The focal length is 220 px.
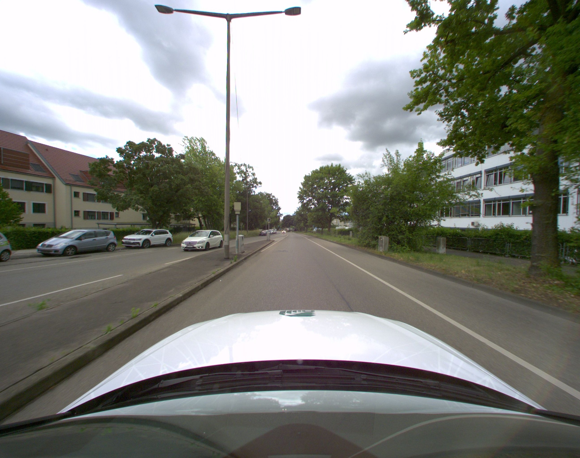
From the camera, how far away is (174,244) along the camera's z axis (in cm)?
2288

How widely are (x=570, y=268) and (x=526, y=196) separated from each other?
2153mm

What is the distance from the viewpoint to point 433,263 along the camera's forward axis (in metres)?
8.30

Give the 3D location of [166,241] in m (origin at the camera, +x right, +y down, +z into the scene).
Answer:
(-12.30, 1.31, 20.90)

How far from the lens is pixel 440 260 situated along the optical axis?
8.71 m

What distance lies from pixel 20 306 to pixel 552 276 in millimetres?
11171

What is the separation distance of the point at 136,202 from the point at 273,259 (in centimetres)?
1715

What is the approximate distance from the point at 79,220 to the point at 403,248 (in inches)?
1726

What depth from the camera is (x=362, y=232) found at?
631 inches

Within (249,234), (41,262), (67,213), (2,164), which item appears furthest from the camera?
(249,234)

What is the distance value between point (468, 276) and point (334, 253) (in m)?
7.91

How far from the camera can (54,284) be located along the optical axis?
20.3 feet

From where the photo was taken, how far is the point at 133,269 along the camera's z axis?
8415mm

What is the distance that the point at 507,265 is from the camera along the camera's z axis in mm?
7661

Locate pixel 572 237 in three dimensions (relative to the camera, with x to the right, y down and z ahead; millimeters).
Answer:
(6029, 201, 4702)

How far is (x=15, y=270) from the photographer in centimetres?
860

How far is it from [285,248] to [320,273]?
32.6ft

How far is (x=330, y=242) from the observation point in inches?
956

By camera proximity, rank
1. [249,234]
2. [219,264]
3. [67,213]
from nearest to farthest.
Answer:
[219,264]
[67,213]
[249,234]

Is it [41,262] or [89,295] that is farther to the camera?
[41,262]

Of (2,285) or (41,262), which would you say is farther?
(41,262)

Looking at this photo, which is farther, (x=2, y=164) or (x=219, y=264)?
(x=2, y=164)

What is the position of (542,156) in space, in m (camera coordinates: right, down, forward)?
(6.41, -1.81, 5.59)
